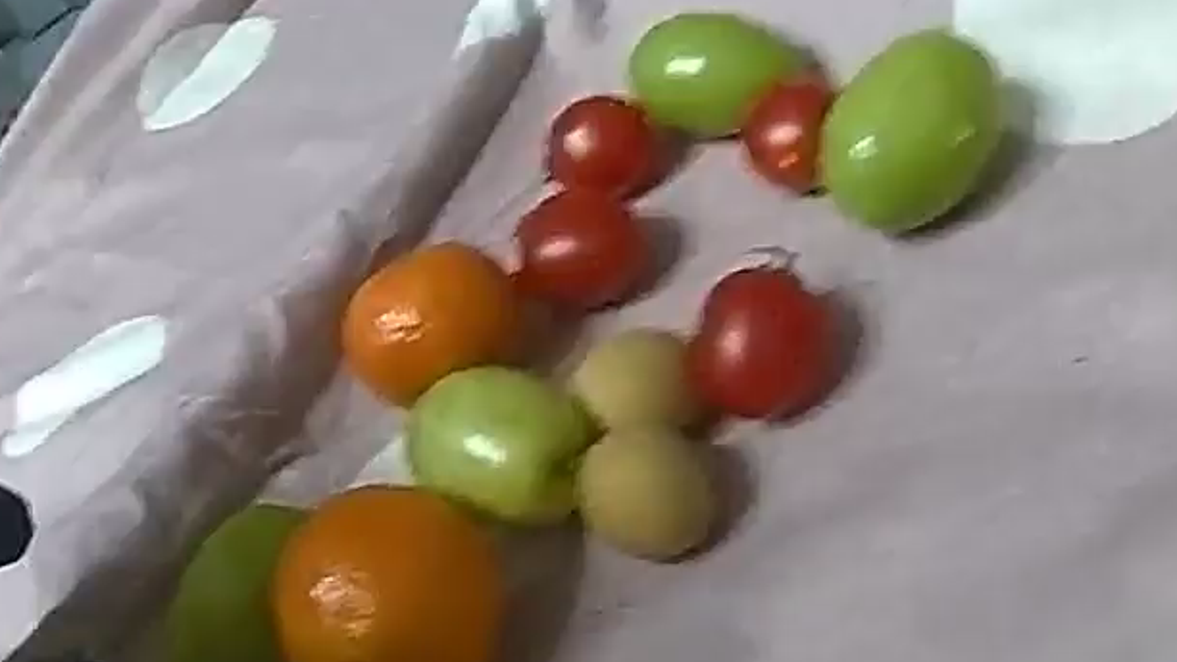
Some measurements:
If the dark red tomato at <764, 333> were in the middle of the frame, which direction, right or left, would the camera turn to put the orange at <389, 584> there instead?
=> left
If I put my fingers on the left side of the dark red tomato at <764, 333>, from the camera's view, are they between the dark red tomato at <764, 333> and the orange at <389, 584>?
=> yes
